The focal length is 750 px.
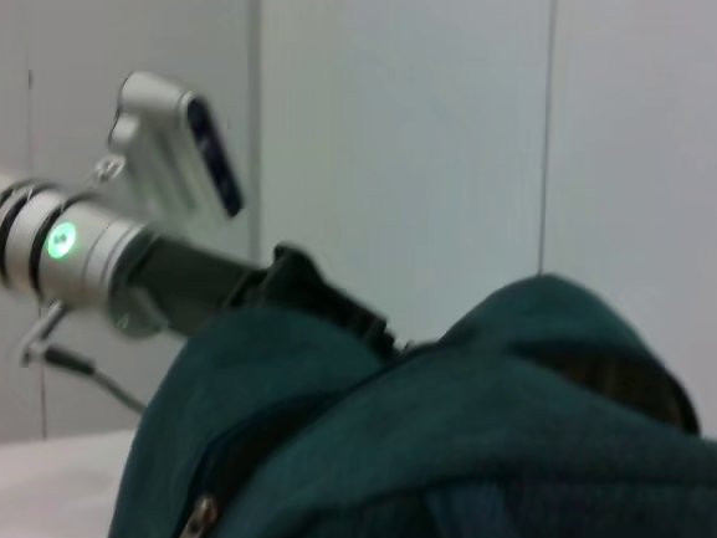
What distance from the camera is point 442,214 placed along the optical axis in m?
0.773

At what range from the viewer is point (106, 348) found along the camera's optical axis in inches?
56.60

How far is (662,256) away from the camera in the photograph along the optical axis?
53.2 centimetres

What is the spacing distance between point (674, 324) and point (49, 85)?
1158mm

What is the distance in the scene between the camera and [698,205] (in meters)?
0.504

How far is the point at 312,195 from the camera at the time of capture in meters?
1.088

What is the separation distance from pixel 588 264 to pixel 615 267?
0.027 meters

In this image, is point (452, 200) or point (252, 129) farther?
point (252, 129)

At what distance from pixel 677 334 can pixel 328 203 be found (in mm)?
591

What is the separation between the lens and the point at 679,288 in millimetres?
522

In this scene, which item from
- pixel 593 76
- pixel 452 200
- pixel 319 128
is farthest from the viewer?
pixel 319 128

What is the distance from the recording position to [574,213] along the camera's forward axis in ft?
1.983

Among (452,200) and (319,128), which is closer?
(452,200)

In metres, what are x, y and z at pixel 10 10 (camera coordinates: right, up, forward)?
(-0.589, 0.438, 1.284)

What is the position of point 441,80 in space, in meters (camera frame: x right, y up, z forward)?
(0.084, 0.191, 0.763)

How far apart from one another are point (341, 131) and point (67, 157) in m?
0.621

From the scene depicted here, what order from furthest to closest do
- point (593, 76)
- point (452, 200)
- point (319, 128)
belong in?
point (319, 128), point (452, 200), point (593, 76)

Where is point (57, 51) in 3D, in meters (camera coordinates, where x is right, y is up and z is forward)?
(-0.522, 0.378, 1.318)

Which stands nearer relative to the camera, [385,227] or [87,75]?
[385,227]

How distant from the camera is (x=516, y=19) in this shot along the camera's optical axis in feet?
2.147

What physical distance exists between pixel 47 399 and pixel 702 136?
4.174 feet

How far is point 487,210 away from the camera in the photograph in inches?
27.74

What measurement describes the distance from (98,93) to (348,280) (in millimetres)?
661
